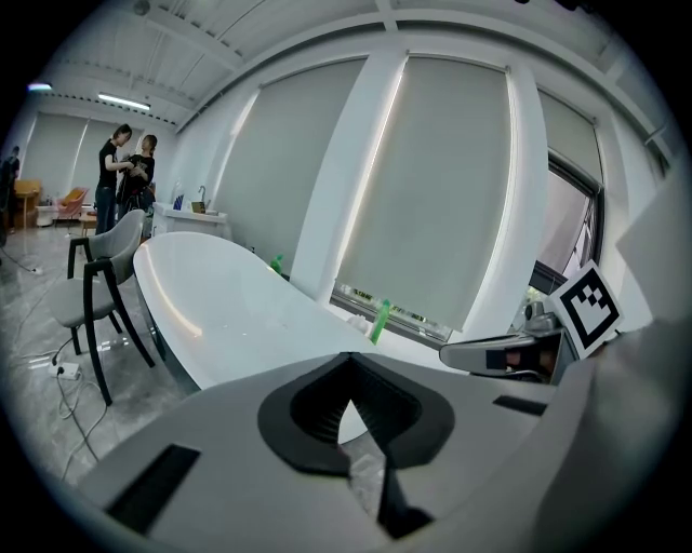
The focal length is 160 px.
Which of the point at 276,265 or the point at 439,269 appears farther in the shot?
the point at 276,265

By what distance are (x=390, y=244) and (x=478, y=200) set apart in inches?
21.03

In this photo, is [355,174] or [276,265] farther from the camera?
[276,265]

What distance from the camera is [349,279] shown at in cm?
95.2

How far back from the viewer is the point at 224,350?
0.725m

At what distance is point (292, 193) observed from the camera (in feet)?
3.578

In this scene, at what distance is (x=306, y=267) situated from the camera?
2.833 feet

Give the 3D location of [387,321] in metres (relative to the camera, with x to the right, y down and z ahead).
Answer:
(0.256, 0.290, 0.971)

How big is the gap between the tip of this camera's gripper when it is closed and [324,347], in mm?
690

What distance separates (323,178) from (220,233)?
980 mm

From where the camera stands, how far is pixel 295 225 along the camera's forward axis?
109.7 centimetres

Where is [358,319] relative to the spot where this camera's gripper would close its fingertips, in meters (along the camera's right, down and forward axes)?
(0.057, 0.185, 0.742)

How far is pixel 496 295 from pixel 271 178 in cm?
168.9

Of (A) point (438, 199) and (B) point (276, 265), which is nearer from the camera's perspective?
(A) point (438, 199)

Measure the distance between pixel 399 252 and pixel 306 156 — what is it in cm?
97.1

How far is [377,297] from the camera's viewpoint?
0.900 meters

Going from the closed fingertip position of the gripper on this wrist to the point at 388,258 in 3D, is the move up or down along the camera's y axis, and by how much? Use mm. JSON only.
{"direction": "up", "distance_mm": 140}

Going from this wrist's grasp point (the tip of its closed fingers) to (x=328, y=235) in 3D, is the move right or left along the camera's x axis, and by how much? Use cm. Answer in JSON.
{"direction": "left", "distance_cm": 9.9}

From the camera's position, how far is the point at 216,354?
0.678 meters

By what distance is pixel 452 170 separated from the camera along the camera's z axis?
699mm

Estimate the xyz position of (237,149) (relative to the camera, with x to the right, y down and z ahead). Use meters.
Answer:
(-1.181, -1.363, 1.315)

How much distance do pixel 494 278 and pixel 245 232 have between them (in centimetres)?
177.6

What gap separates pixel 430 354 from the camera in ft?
2.659

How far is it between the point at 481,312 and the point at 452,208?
0.554 metres

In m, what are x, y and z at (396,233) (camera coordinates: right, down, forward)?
(0.268, -0.220, 0.840)
